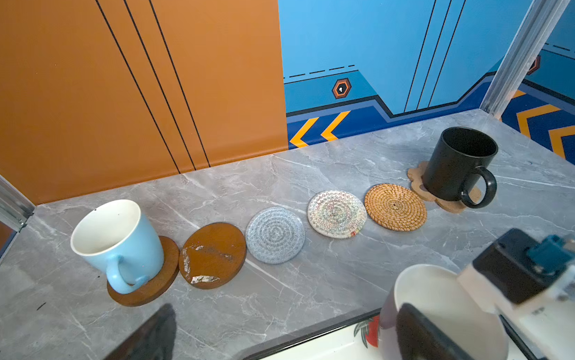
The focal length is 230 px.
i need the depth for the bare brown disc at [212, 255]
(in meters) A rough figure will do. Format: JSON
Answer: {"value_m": 0.38}
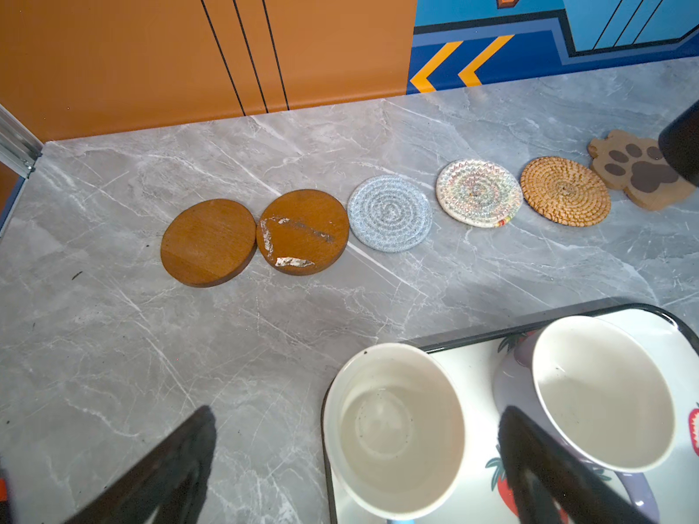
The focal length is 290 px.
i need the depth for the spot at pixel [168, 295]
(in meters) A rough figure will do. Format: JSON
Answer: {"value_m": 0.33}
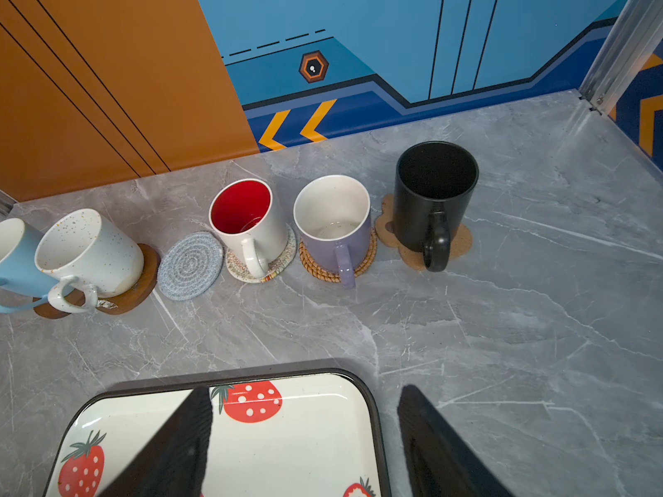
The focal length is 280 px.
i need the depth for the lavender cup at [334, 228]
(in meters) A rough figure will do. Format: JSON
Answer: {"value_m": 0.39}
